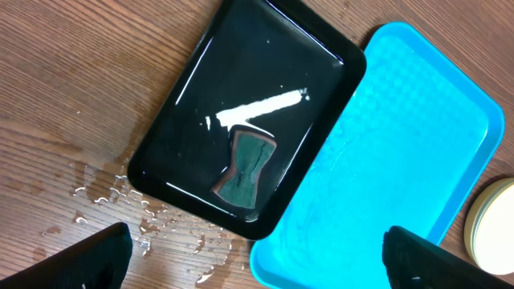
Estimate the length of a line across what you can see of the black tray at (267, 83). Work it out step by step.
Actual span ≈ 18.9 cm
Opposite edges: (182, 74), (316, 152)
Apparent span = √((316 − 182)² + (152 − 74)²) = 155 px
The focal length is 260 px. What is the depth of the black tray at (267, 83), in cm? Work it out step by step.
Depth = focal length × actual span ÷ apparent span = 260 × 18.9 ÷ 155 = 31.7 cm
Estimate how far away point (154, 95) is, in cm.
30.0
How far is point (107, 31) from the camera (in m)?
0.278
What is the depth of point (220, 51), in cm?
30.8
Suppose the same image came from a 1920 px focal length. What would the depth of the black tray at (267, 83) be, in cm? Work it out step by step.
Depth = focal length × actual span ÷ apparent span = 1920 × 18.9 ÷ 155 = 234.1 cm
